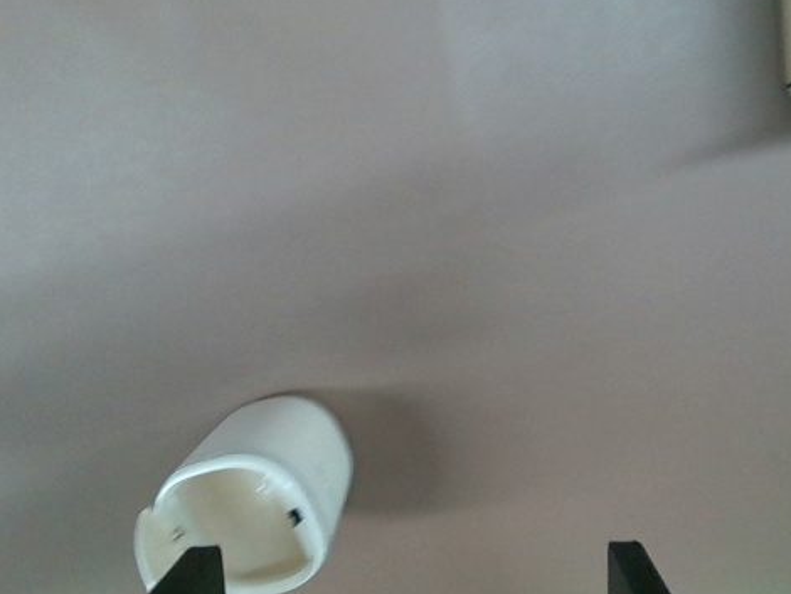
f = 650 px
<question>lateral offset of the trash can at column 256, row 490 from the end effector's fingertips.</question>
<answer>left by 168 mm</answer>
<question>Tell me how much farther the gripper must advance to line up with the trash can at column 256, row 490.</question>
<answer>377 mm</answer>
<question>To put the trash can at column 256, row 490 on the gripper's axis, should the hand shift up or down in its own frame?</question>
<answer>down</answer>
